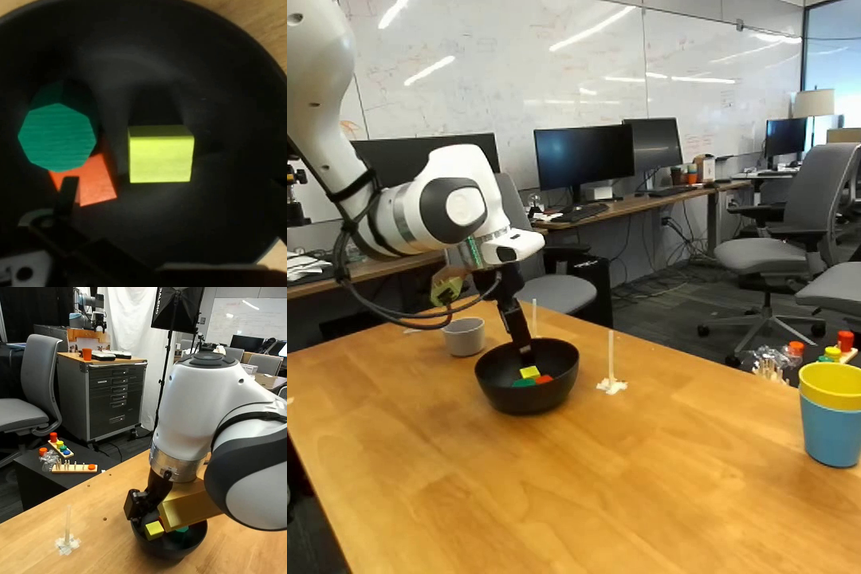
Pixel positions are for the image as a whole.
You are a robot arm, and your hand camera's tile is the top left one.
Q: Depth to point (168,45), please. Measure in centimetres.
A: 17.8 centimetres
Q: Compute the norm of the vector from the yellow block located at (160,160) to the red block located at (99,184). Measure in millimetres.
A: 37 millimetres
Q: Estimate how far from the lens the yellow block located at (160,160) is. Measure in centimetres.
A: 19.4 centimetres
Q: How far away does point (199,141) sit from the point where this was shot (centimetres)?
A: 21.5 centimetres
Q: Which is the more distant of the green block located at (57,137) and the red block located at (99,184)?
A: the red block
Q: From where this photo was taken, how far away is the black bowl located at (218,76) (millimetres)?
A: 184 millimetres
